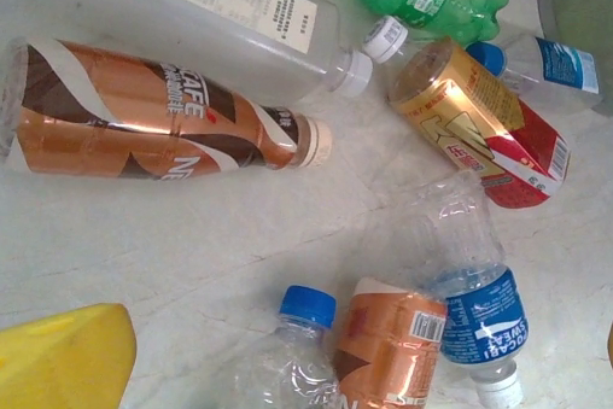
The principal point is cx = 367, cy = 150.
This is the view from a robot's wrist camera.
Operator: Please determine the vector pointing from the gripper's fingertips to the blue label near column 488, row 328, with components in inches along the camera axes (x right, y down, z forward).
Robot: (3.0, 3.0, 8.0)
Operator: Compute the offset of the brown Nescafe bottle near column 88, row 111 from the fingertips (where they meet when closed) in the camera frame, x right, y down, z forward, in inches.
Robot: (-4.5, -2.0, 3.8)
